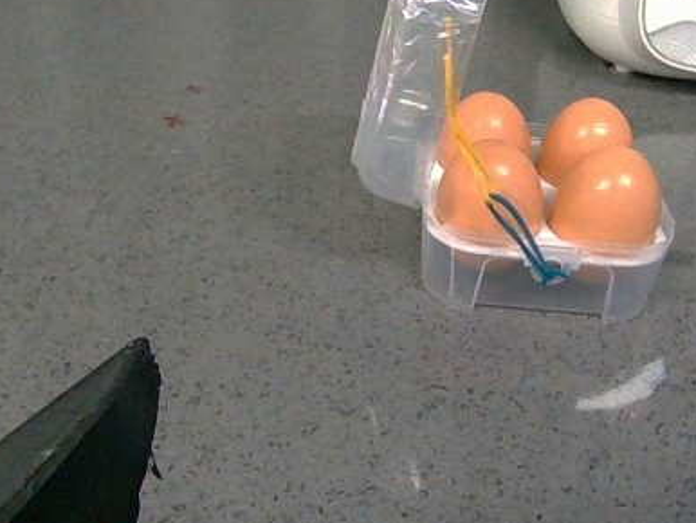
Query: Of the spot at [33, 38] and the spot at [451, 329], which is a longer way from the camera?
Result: The spot at [33, 38].
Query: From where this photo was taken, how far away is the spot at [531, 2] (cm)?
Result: 67.7 centimetres.
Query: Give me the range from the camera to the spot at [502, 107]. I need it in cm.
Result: 30.3 centimetres.
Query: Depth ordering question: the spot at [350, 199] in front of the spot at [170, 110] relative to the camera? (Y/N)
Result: Y.
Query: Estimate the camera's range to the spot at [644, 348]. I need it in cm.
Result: 27.0 centimetres.
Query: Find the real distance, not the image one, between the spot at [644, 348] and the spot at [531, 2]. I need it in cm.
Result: 50.2 centimetres.
